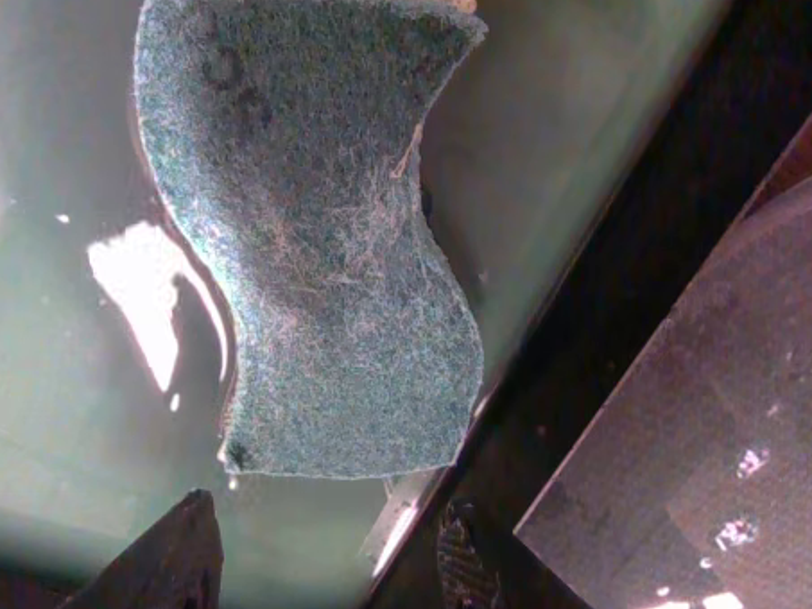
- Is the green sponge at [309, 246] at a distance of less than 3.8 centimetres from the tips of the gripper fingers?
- No.
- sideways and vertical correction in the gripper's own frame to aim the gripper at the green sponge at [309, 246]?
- 0.4 centimetres to the left, 2.9 centimetres up.
